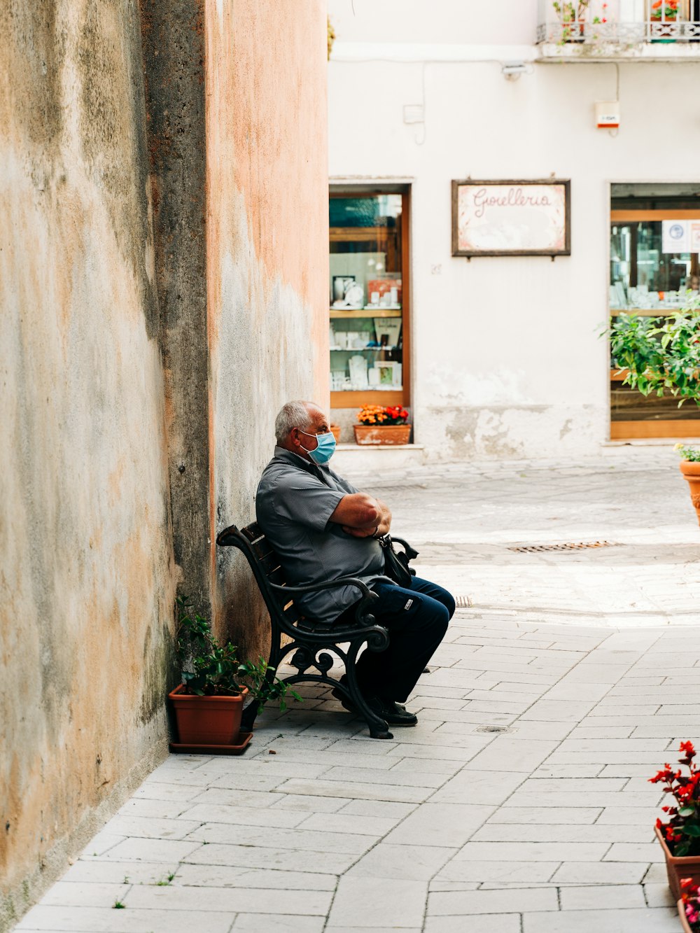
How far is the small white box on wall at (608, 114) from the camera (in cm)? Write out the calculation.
Edges: (607, 101), (607, 128)
Physical size: about 34.0 cm
Apparent size = 128 - 101 = 27 px
Focal length: about 1270 px
Distance = focal length * physical size / apparent size = 1270 * 34.0 / 27 = 1599.3 cm
